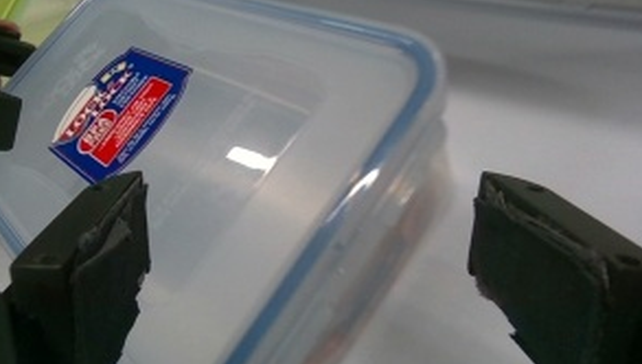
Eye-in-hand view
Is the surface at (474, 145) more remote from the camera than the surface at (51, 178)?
Yep.
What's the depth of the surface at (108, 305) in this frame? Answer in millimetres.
74
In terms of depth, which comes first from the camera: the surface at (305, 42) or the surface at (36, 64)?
surface at (305, 42)
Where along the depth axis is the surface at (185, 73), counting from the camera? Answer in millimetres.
161
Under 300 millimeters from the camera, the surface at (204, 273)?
Yep.
